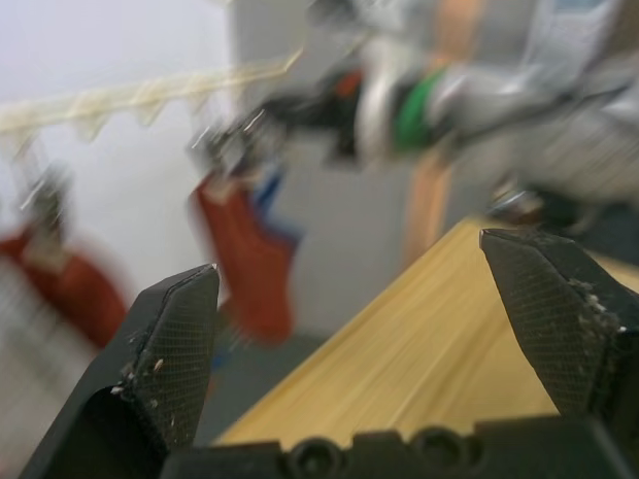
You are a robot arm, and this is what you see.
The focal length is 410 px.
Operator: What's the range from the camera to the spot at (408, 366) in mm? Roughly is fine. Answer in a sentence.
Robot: The camera sees the spot at (408, 366) at a depth of 390 millimeters.
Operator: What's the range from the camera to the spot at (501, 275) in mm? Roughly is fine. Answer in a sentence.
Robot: The camera sees the spot at (501, 275) at a depth of 99 millimeters.
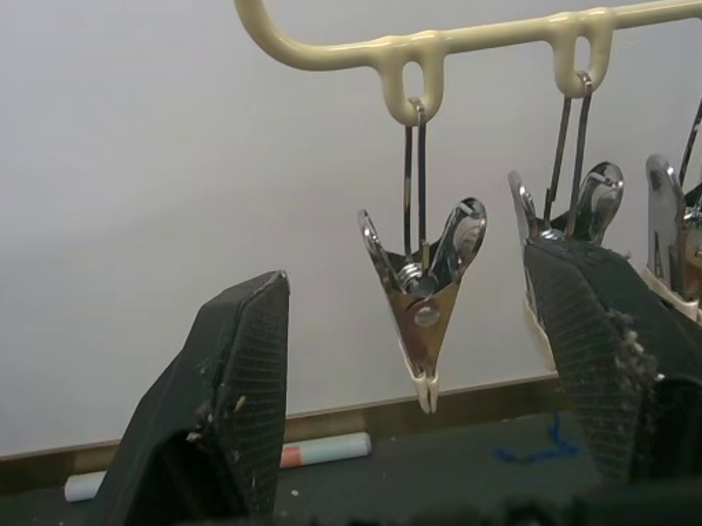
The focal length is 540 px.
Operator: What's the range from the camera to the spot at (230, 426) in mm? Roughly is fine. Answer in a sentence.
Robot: The camera sees the spot at (230, 426) at a depth of 69 millimeters.
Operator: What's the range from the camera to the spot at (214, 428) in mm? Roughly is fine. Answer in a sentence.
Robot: The camera sees the spot at (214, 428) at a depth of 65 millimeters.
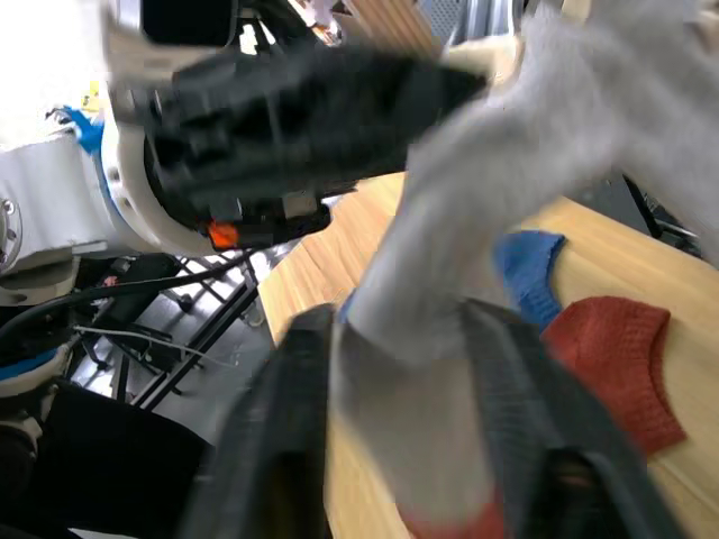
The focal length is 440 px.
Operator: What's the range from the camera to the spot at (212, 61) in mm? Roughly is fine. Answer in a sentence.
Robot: The camera sees the spot at (212, 61) at a depth of 89 millimeters.
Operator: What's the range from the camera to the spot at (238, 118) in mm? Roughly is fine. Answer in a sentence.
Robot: The camera sees the spot at (238, 118) at a depth of 85 millimeters.
